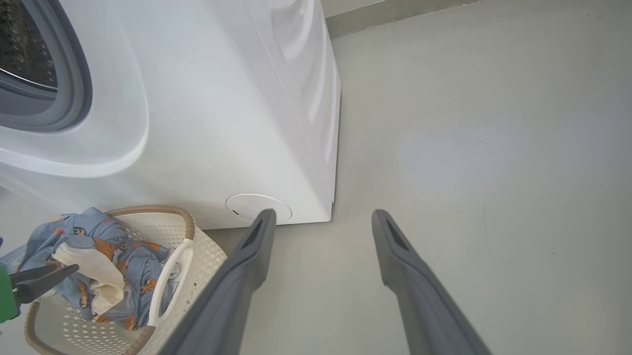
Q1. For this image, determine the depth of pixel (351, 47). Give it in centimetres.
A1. 80.8

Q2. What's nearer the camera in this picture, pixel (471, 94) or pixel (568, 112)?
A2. pixel (568, 112)

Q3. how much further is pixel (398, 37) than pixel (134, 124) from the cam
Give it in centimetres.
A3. 47.1

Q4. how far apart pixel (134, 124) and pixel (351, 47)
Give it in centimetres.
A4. 71.7

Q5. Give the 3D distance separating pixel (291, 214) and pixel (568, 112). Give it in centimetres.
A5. 52.4

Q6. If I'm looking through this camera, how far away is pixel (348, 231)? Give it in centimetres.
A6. 42.6

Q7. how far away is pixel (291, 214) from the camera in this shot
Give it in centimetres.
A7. 41.2

